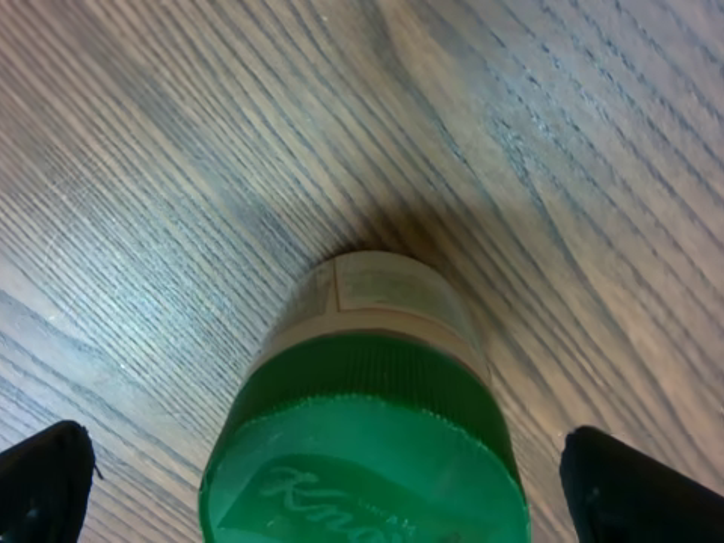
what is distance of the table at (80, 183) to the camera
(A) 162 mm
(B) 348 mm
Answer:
A
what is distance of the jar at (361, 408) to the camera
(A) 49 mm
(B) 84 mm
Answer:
B
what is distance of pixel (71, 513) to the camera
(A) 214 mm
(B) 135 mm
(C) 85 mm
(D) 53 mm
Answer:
C
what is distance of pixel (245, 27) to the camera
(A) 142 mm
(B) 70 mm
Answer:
A
